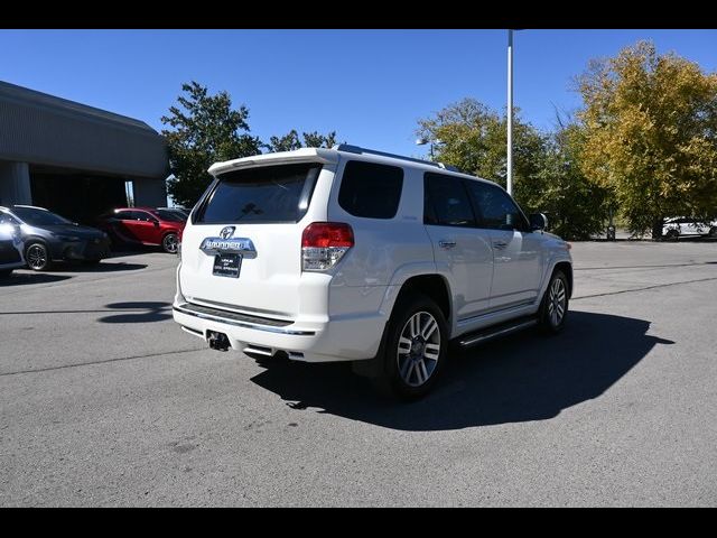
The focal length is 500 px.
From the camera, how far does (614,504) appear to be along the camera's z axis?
262cm

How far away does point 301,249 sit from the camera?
3.42 meters

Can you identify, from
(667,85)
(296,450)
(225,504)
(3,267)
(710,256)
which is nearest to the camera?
(225,504)

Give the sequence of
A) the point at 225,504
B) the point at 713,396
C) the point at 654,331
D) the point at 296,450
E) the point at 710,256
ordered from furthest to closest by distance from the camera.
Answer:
the point at 710,256
the point at 654,331
the point at 713,396
the point at 296,450
the point at 225,504

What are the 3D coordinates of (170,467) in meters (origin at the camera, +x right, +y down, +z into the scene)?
(-1.11, 1.18, 2.96)

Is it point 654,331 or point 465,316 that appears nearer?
point 465,316

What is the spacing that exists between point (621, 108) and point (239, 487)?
1128 inches

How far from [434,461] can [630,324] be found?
5.22 meters

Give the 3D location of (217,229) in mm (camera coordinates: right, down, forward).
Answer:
(-1134, -321, 4023)

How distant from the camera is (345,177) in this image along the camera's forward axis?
365cm

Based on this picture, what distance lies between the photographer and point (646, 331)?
6.63 m

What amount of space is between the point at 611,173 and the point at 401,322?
1038 inches

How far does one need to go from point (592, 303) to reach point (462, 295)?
5410 mm

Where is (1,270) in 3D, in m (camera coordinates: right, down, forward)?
(-7.46, 0.04, 10.44)

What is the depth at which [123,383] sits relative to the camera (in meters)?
4.39

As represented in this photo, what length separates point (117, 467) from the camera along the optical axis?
9.67 feet

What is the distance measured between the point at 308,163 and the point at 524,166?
2709 centimetres

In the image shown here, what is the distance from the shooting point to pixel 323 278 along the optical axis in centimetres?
338

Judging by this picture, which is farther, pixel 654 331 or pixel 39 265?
pixel 39 265

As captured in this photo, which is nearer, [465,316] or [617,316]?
[465,316]

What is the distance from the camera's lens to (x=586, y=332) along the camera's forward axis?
21.6ft

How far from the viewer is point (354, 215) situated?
141 inches

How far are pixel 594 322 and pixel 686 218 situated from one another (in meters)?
25.3
